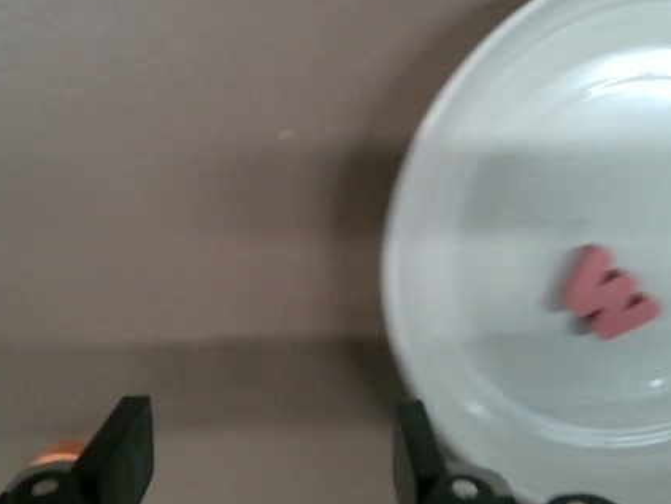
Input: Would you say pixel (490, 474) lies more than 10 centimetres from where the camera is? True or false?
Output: True.
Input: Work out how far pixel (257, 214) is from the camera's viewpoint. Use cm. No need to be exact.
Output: 21 centimetres.
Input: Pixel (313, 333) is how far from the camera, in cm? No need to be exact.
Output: 23 centimetres.
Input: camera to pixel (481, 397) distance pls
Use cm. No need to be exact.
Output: 23 centimetres.
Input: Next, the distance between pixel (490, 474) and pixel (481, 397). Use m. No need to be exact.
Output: 0.03 metres.
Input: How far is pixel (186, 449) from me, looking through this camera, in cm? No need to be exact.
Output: 24 centimetres.
